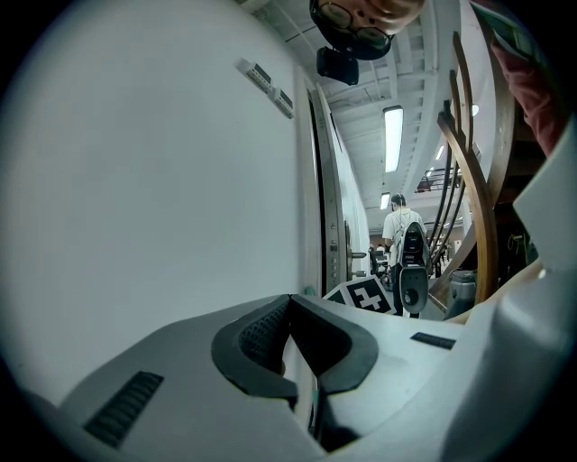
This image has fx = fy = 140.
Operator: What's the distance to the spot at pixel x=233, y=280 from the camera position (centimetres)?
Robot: Approx. 17.8 cm
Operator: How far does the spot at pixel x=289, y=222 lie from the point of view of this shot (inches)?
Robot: Approx. 12.5 in
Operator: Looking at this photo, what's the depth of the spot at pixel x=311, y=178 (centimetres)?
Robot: Approx. 39.7 cm
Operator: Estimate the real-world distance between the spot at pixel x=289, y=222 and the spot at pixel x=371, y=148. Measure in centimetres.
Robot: Approx. 247.2 cm
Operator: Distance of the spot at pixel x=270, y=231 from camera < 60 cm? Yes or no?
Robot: Yes
